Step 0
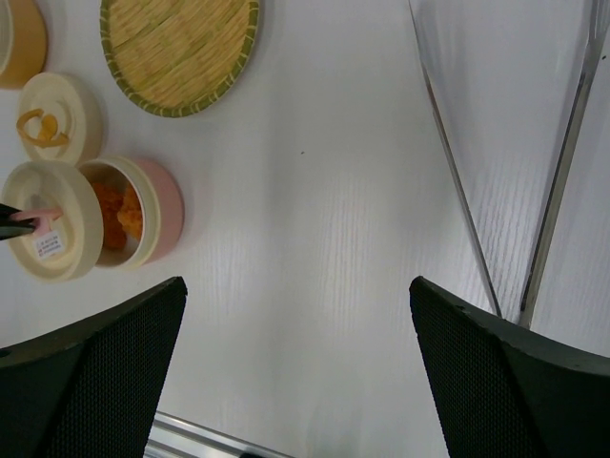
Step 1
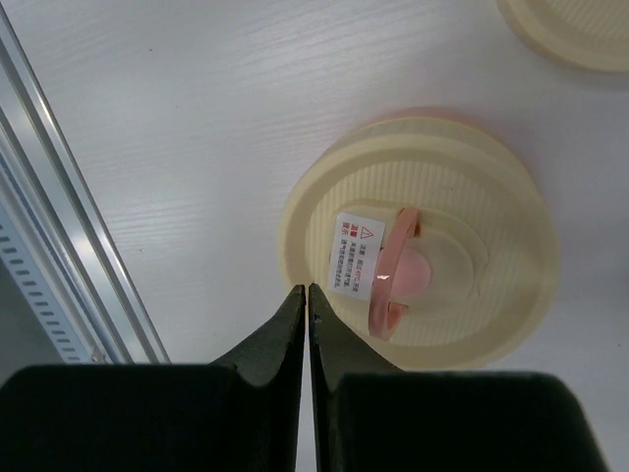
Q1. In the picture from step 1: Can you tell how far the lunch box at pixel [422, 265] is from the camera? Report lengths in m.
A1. 0.156 m

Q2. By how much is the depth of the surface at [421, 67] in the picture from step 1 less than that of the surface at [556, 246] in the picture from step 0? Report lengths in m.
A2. 0.094 m

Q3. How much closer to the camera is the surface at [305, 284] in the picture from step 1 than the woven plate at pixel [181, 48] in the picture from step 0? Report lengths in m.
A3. 0.174 m

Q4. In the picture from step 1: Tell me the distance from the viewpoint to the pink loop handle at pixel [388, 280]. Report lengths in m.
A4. 0.146 m

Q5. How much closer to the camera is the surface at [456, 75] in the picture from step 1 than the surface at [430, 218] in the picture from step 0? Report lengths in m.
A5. 0.126 m

